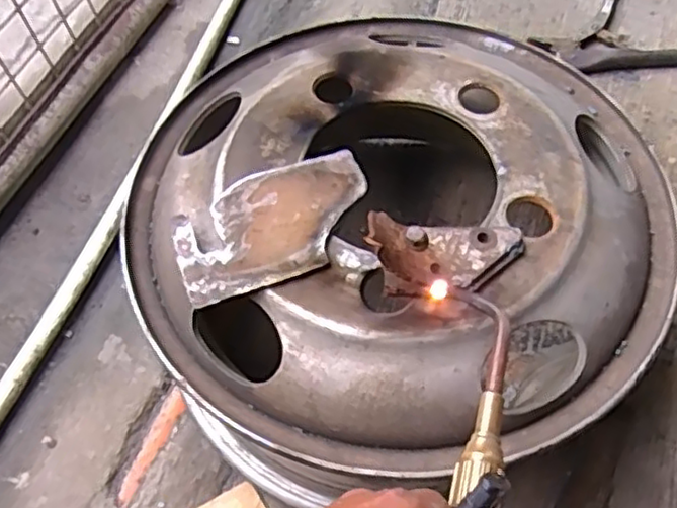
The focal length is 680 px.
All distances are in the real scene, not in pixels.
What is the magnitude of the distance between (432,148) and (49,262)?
1.514ft

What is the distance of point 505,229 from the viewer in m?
0.482

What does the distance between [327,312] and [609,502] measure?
1.068 ft

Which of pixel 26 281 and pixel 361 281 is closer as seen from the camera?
pixel 361 281

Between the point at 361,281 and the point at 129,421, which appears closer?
the point at 361,281

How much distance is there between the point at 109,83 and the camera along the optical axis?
895mm

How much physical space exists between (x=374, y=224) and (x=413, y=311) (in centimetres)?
6.4

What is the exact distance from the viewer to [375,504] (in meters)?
0.294

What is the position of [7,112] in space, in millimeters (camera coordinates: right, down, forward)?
(-381, -163, 786)

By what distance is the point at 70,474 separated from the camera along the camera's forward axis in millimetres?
613

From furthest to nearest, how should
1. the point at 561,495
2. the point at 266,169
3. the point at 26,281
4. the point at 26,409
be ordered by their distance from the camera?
1. the point at 26,281
2. the point at 26,409
3. the point at 561,495
4. the point at 266,169

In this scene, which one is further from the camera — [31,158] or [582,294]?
[31,158]

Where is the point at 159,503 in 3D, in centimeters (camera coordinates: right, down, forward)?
(-15.8, 22.1, 60.3)

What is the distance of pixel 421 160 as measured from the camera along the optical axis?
0.812m

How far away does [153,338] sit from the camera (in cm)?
49.5

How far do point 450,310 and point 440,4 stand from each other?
24.85 inches

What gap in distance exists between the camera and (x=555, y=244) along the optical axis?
48.5 centimetres

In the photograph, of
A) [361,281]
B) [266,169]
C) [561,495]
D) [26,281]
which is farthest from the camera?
[26,281]

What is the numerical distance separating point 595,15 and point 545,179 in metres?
0.510

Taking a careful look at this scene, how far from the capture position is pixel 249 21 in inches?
37.29

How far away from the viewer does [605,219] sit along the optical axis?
505 mm

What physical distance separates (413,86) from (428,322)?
22.2 cm

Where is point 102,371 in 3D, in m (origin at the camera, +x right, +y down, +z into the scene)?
(-0.230, 0.115, 0.666)
